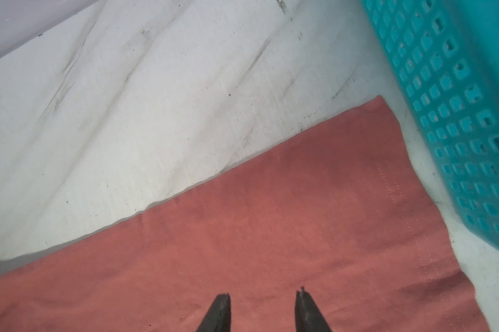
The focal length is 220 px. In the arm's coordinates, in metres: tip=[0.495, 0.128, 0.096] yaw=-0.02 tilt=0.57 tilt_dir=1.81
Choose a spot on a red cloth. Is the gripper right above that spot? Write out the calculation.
Red cloth: at (323, 217)
Where the gripper would land: (277, 262)
Error right in the picture ≈ 0.035 m
Error up in the picture ≈ 0.033 m
Picture right, in the arm's axes = (cos(yaw), sin(yaw)) = (cos(-0.02), sin(-0.02)) = (1.000, -0.020)
Picture up, in the arm's axes = (-sin(yaw), cos(yaw)) = (0.020, 1.000)
Move = error right × picture right + error up × picture up = 0.035 × (1.000, -0.020) + 0.033 × (0.020, 1.000) = (0.036, 0.032) m
New position = tip + move = (0.495, 0.128) + (0.036, 0.032) = (0.531, 0.160) m
Length of the move = √(0.036² + 0.032²) = 0.048 m
Lined up (within 0.02 m)? 0.048 ≥ 0.02, so no
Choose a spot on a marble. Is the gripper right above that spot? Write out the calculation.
Marble: at (168, 83)
Where the gripper would land: (277, 262)
Error right in the picture ≈ -0.096 m
Error up in the picture ≈ 0.139 m
Picture right, in the arm's axes = (cos(yaw), sin(yaw)) = (cos(-0.02), sin(-0.02)) = (1.000, -0.020)
Picture up, in the arm's axes = (-sin(yaw), cos(yaw)) = (0.020, 1.000)
Move = error right × picture right + error up × picture up = -0.096 × (1.000, -0.020) + 0.139 × (0.020, 1.000) = (-0.093, 0.141) m
New position = tip + move = (0.495, 0.128) + (-0.093, 0.141) = (0.402, 0.269) m
Length of the move = √((-0.093)² + 0.141²) = 0.169 m
Lined up (within 0.02 m)? 0.169 ≥ 0.02, so no
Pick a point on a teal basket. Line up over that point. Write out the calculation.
Teal basket: at (481, 50)
Where the gripper would land: (277, 262)
Error right in the picture ≈ 0.089 m
Error up in the picture ≈ 0.100 m
Picture right, in the arm's axes = (cos(yaw), sin(yaw)) = (cos(-0.02), sin(-0.02)) = (1.000, -0.020)
Picture up, in the arm's axes = (-sin(yaw), cos(yaw)) = (0.020, 1.000)
Move = error right × picture right + error up × picture up = 0.089 × (1.000, -0.020) + 0.100 × (0.020, 1.000) = (0.091, 0.098) m
New position = tip + move = (0.495, 0.128) + (0.091, 0.098) = (0.586, 0.226) m
Length of the move = √(0.091² + 0.098²) = 0.134 m
Lined up to begin with (within 0.02 m)? 0.134 ≥ 0.02, so no
